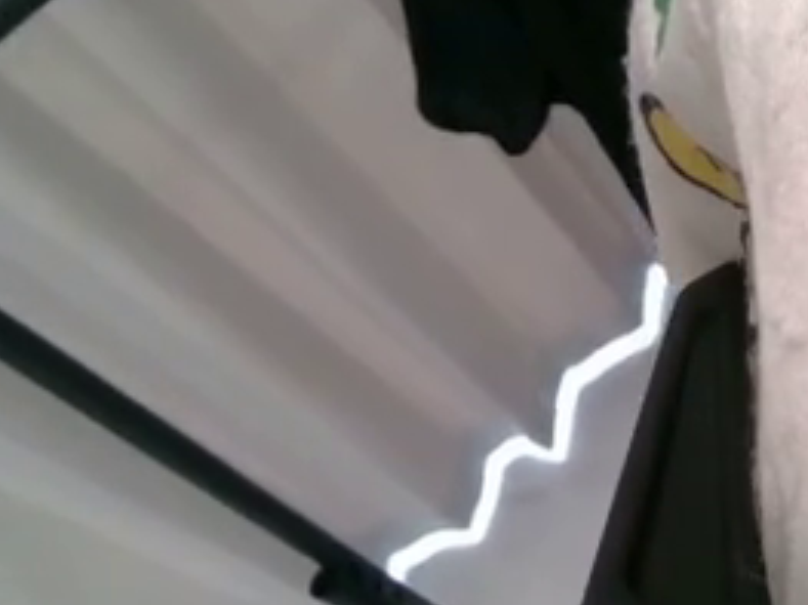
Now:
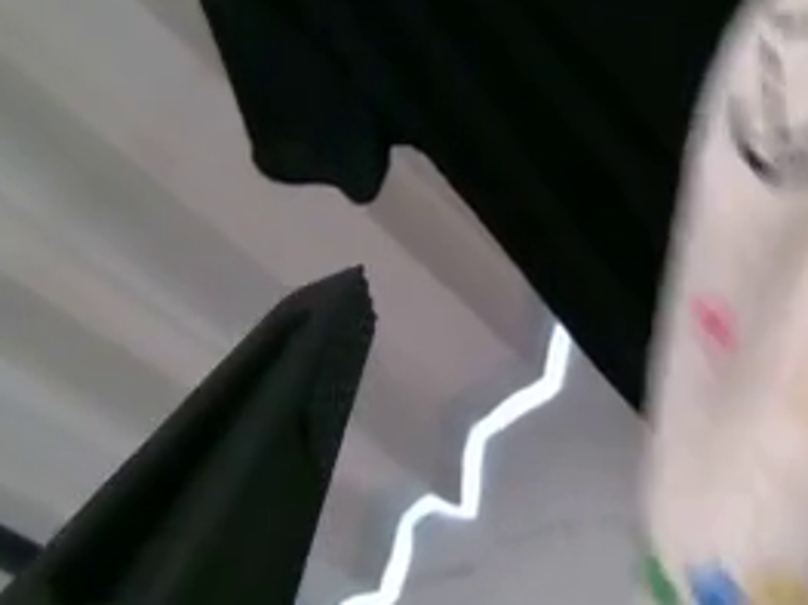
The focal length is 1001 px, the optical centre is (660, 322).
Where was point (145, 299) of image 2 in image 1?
[282, 228]
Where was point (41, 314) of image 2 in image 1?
[188, 237]
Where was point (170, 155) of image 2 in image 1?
[315, 90]
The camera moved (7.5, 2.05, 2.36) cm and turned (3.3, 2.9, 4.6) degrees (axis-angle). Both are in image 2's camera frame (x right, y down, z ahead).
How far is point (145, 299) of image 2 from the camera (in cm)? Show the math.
Same point in image 1: (282, 228)
Lens distortion: small
Without the rotation = (282, 228) rotated by (-3.3, -2.9, -4.6) degrees = (220, 318)
Parallax in x = 220 − 145 = 75 px
Pixels from centre = 220 − 660 = -440 px
Depth = (focal length × move right − pixels from centre × move ahead) / parallax = (1001 × 7.5 − (-440) × 2.36) / 75 = (7507.5 − (-1038.4)) / 75 = 8545.9 / 75 = 113.9 cm
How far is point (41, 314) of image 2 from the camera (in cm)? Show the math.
Same point in image 1: (188, 237)
Lens distortion: small
Without the rotation = (188, 237) rotated by (-3.3, -2.9, -4.6) degrees = (123, 334)
Parallax in x = 123 − 41 = 82 px
Pixels from centre = 123 − 660 = -537 px
Depth = (focal length × move right − pixels from centre × move ahead) / parallax = (1001 × 7.5 − (-537) × 2.36) / 82 = (7507.5 − (-1267.32)) / 82 = 8774.82 / 82 = 107.0 cm
